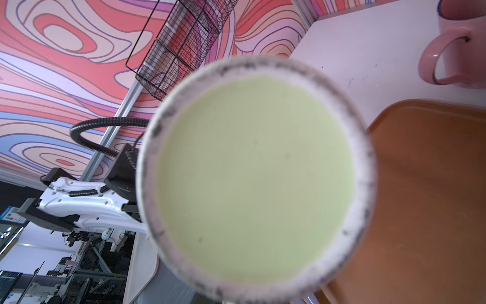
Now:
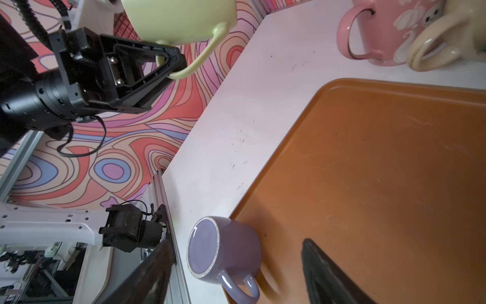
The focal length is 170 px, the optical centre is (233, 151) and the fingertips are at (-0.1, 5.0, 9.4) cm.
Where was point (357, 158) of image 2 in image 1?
[437, 189]
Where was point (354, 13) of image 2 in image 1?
[445, 41]
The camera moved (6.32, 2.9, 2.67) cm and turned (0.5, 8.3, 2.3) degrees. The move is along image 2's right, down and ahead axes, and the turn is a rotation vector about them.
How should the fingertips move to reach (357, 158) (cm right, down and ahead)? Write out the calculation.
In image 1: (437, 189)
Lens distortion: small
Without the rotation = (437, 189) rotated by (-0.5, -8.3, -2.3) degrees = (387, 178)
Shift in x = 387 − 357 = 30 px
Pixels from centre = 387 − 233 = 154 px
Depth = (focal length × move right − pixels from centre × move ahead) / shift = (170 × 6.32 − 154 × 2.67) / 30 = (1074.4 − 411.18) / 30 = 663.22 / 30 = 22.1 cm
Right of the camera ≈ 16.3 cm
Down from the camera ≈ 0.9 cm
Offset = (right, down, depth) − fingertips = (16.3, 0.9, 22.1) − (-0.1, 5.0, 9.4) = (16.4, -4.1, 12.7) cm
Between the fingers? no
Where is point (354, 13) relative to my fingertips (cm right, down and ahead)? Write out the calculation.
In image 1: (445, 41)
Lens distortion: small
Without the rotation = (445, 41) rotated by (-0.5, -8.3, -2.3) degrees = (387, 52)
Shift in y = 52 − 13 = 39 px
Pixels from centre = 52 − 151 = -99 px
Depth = (focal length × move down − pixels from centre × move ahead) / shift = (170 × 2.9 − (-99) × 2.67) / 39 = (493 − (-264.33)) / 39 = 757.33 / 39 = 19.4 cm
Right of the camera ≈ 13.9 cm
Down from the camera ≈ -14.8 cm
Offset = (right, down, depth) − fingertips = (13.9, -14.8, 19.4) − (-0.1, 5.0, 9.4) = (14.0, -19.8, 10.0) cm
Between the fingers? no
